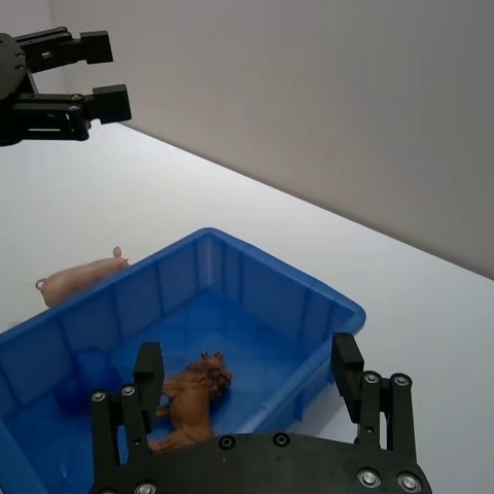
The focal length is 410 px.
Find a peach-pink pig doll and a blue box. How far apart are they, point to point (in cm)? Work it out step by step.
Peach-pink pig doll: pixel (76, 279), depth ≈ 37.7 cm
Blue box: pixel (217, 238), depth ≈ 39.6 cm
Difference across the image ≈ 13.6 cm
Depth difference = 39.6 - 37.7 = 1.9 cm
Straight-line distance = sqrt(difference across the image^2 + depth difference^2) = sqrt(13.6^2 + 1.9^2) = 13.7 cm
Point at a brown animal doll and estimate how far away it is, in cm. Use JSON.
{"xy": [190, 395], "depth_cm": 29.5}
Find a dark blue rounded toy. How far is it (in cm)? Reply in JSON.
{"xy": [76, 387], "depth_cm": 30.4}
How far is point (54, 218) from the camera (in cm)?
55.4
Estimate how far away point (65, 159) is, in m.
0.704
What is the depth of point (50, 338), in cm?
30.8
